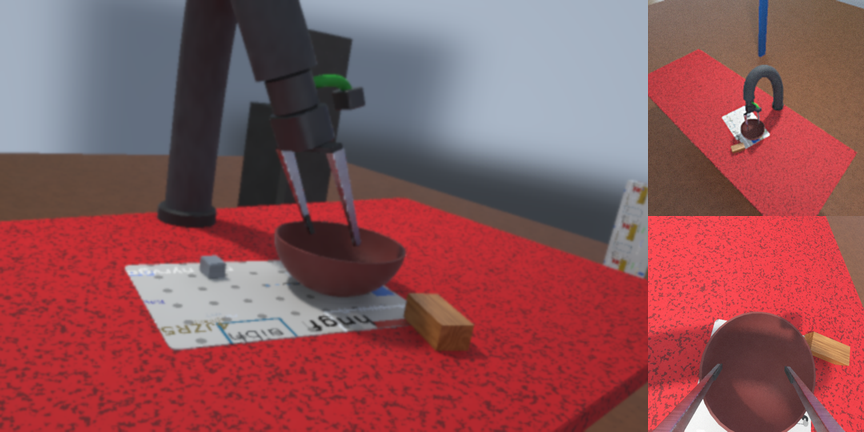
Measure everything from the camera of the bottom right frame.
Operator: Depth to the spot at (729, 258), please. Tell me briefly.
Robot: About 26.7 cm.
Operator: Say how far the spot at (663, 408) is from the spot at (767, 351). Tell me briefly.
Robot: About 19.1 cm apart.
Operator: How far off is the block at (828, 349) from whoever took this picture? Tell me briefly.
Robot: Its depth is about 20.8 cm.
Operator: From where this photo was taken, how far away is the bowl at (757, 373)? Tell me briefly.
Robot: 19.6 cm, roughly.
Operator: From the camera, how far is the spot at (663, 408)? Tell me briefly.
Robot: I'd estimate 16.2 cm.
